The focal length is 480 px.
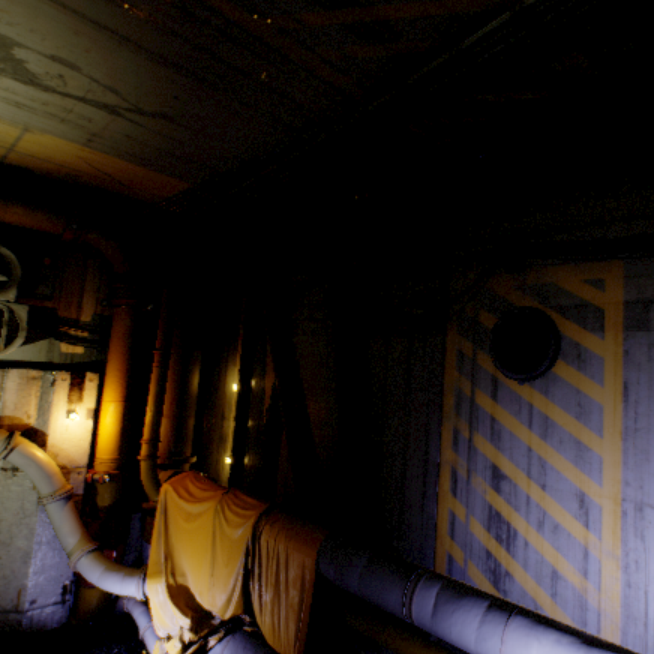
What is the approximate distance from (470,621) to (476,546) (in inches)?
55.2

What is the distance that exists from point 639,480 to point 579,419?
29.3 inches

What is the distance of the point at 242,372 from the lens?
9.00 meters

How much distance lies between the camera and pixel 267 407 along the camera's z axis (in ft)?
27.7

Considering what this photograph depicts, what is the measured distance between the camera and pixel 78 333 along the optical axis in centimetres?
891

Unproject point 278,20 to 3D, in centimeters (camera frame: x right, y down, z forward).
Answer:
(-38, -253, 400)

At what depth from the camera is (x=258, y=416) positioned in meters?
8.87

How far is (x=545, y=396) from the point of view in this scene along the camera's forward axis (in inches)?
193

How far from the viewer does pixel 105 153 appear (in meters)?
7.12

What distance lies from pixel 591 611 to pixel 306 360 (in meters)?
5.11

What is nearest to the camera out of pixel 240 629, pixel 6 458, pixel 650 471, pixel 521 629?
pixel 521 629

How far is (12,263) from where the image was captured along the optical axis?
7776 mm

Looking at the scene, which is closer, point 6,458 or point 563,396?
point 563,396

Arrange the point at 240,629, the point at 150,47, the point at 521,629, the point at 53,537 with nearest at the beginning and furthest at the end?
the point at 521,629 < the point at 150,47 < the point at 240,629 < the point at 53,537

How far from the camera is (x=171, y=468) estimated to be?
8910 millimetres

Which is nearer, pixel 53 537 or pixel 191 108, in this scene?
pixel 191 108

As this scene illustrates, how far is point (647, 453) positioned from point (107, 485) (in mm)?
8037

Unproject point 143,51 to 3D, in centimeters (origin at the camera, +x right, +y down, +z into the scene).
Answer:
(-168, -257, 466)

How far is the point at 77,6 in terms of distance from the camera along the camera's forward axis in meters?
4.18

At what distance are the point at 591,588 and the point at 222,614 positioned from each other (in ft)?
15.5

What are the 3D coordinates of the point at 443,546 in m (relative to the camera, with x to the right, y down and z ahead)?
(1.42, 2.63, 5.64)

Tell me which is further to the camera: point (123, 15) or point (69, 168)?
point (69, 168)

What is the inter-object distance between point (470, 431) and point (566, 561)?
1622 mm
